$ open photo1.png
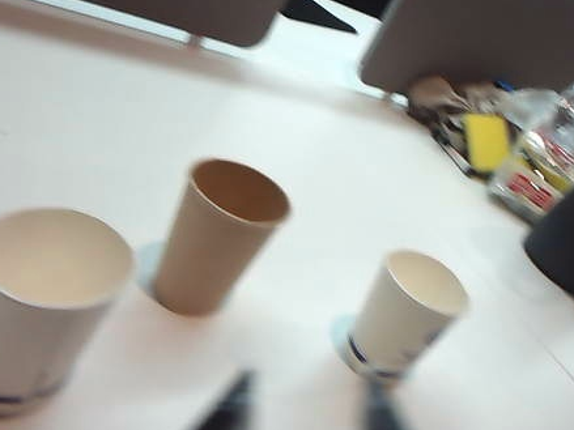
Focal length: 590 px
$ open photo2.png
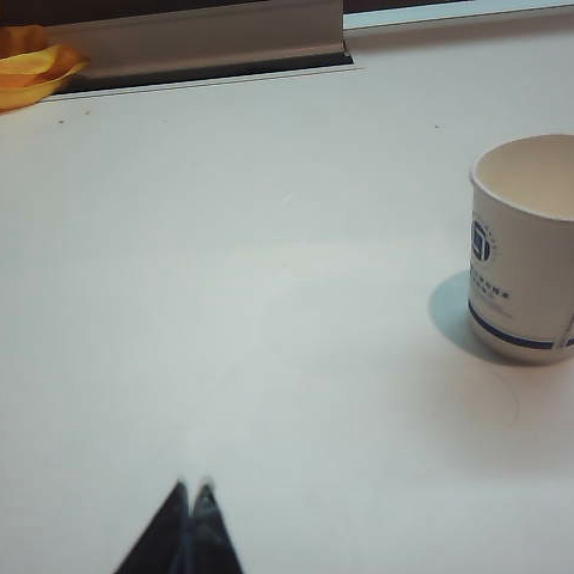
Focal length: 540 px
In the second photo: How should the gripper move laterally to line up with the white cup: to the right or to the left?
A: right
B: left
A
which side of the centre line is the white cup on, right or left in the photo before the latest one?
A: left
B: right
B
